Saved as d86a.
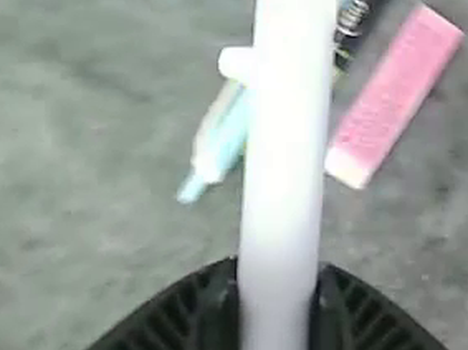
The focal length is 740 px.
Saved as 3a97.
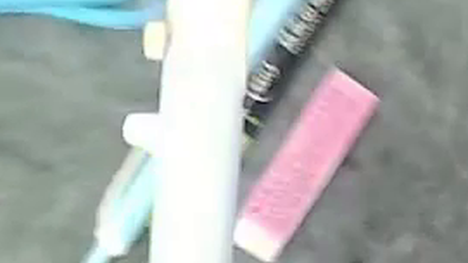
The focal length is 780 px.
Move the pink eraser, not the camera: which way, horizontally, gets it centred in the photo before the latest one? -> Left.
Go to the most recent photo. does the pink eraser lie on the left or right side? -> Right.
